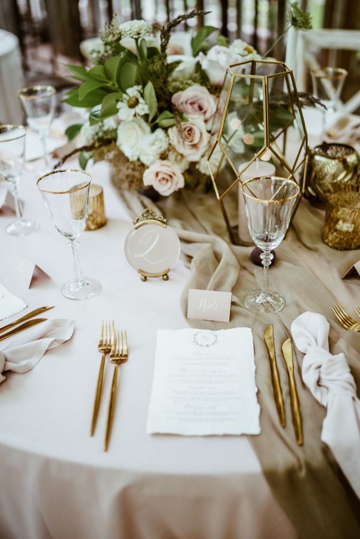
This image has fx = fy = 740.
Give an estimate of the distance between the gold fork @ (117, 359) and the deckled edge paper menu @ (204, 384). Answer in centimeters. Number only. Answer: 11.9
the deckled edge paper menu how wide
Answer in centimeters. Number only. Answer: 15.9
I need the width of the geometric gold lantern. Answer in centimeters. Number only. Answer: 16.9
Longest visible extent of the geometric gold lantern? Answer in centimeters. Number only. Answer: 33.0
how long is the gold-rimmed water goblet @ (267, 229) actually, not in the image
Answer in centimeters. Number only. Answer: 18.2
